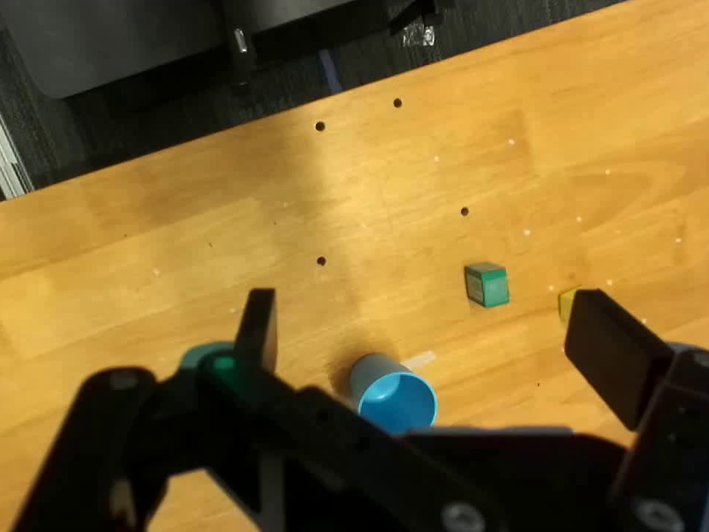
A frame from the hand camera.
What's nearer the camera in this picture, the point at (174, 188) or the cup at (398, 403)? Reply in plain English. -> Closer: the point at (174, 188)
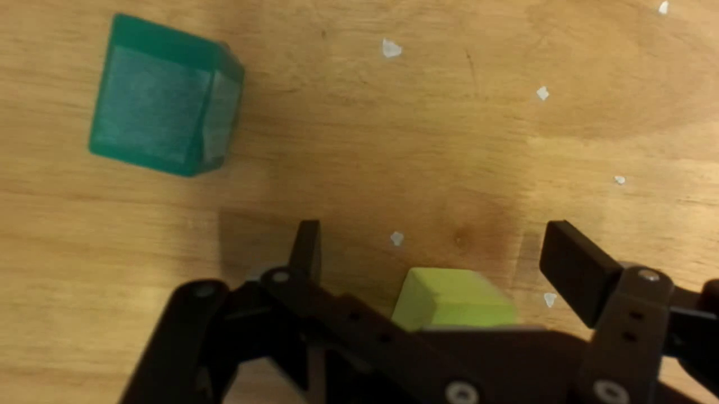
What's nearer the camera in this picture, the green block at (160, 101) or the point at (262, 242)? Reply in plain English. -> Closer: the green block at (160, 101)
